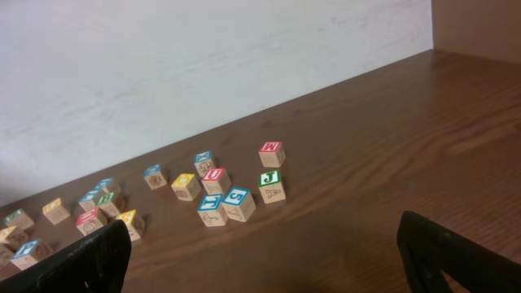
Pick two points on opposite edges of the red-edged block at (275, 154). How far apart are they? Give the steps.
Physical size ≈ 4.1 cm
Edge pixels: (260, 154), (285, 154)
Size in the image = 285 − 260 = 25 px
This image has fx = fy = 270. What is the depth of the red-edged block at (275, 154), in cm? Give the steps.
Depth = focal length × physical size ÷ size in the image = 270 × 4.1 ÷ 25 = 44.3 cm
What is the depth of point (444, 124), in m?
0.386
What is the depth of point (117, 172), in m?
0.579
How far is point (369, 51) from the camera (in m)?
0.624
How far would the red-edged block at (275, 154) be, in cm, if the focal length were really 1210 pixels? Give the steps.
Depth = focal length × physical size ÷ size in the image = 1210 × 4.1 ÷ 25 = 198.4 cm
